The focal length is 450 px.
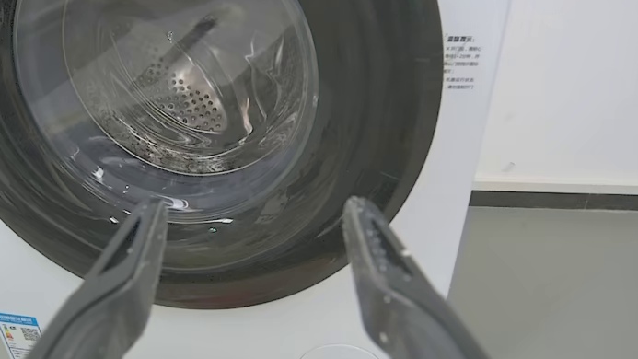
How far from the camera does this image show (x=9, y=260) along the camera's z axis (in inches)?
20.94

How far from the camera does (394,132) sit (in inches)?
15.42

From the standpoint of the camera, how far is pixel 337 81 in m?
0.391

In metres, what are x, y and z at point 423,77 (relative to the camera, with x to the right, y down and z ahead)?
(0.077, -0.078, 0.364)

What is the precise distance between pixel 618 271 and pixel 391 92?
0.817 metres

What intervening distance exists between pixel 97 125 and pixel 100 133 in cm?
1.0

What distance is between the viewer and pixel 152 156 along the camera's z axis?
0.494 metres

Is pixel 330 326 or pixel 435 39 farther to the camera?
pixel 330 326

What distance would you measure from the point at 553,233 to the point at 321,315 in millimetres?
718

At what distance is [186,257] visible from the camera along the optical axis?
480mm

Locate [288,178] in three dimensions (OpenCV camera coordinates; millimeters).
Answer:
(-31, -2, 451)

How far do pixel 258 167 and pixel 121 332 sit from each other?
1.292ft

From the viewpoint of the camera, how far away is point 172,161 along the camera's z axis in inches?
19.51

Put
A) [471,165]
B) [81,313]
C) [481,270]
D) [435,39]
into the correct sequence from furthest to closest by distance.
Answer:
1. [481,270]
2. [471,165]
3. [435,39]
4. [81,313]

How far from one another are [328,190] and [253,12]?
0.176 m

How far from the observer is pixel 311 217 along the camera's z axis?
44.8 centimetres

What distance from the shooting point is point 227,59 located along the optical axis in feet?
1.455

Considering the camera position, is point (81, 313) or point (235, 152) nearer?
point (81, 313)

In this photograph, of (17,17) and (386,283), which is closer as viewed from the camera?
(386,283)

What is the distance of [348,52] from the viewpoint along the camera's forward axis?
1.227 feet

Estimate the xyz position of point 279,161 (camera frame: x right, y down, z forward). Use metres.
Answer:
(-0.041, -0.019, 0.458)

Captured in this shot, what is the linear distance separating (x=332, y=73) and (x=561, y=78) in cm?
79.0

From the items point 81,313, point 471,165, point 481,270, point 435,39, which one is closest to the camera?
point 81,313
